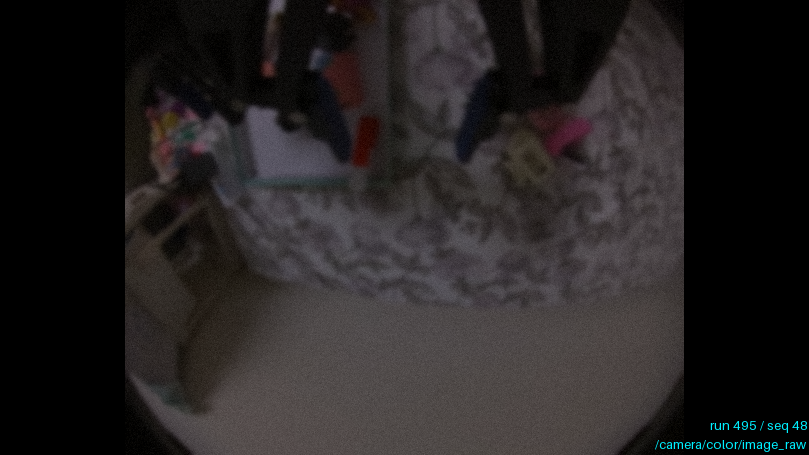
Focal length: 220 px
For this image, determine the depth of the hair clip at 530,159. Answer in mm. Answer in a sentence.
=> The distance from the camera to the hair clip at 530,159 is 183 mm.
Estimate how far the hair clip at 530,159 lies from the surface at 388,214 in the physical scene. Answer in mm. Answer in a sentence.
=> Taking depth into account, the surface at 388,214 and the hair clip at 530,159 are 176 mm apart.
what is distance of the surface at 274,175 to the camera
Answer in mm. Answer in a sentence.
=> Looking through the camera, the surface at 274,175 is about 251 mm away.
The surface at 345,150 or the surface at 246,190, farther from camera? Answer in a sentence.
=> Between the surface at 345,150 and the surface at 246,190, the more distant from the lens is the surface at 246,190.
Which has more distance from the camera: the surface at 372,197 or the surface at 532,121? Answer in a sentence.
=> Of the surface at 532,121 and the surface at 372,197, the one farther from the camera is the surface at 372,197.
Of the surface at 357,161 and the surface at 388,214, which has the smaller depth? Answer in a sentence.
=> Weighing the surface at 357,161 against the surface at 388,214 for camera distance, the nearer is the surface at 357,161.
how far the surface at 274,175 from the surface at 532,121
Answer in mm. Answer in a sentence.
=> The vector from the surface at 274,175 to the surface at 532,121 has a length of 313 mm.
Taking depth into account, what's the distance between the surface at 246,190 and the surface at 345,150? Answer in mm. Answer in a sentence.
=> The surface at 345,150 lies at a distance from the surface at 246,190 of about 295 mm.
